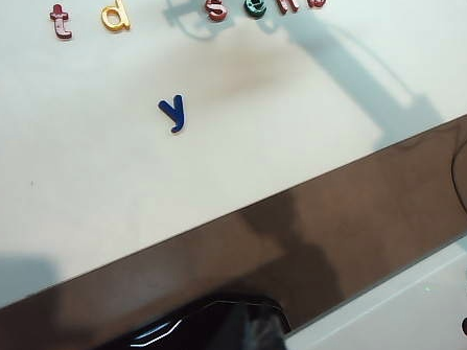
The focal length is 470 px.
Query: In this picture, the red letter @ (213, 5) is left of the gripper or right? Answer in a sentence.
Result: To bring the tool in line with the red letter @ (213, 5), nudge it left.
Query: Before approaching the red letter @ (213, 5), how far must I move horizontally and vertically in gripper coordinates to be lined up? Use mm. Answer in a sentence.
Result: The sideways and vertical offset from the gripper's axis to the red letter @ (213, 5) is 83 millimetres left and 45 millimetres down.
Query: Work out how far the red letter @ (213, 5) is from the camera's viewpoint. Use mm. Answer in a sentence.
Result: The camera sees the red letter @ (213, 5) at a depth of 492 millimetres.
